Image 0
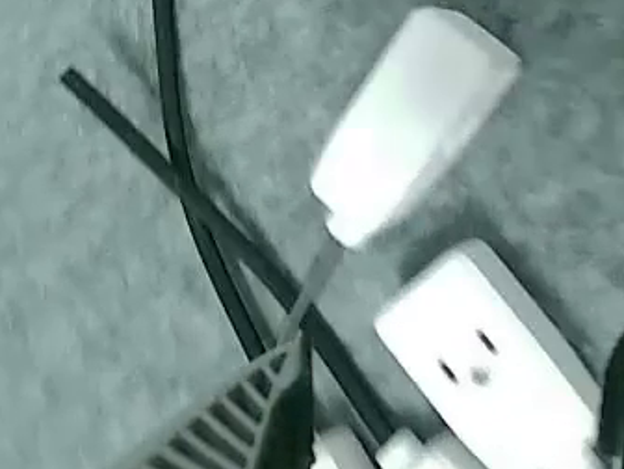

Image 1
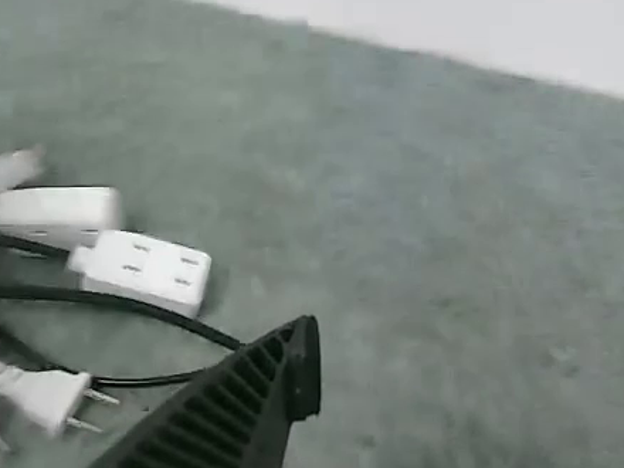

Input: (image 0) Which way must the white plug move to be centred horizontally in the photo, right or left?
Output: left
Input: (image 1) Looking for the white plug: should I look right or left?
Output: left
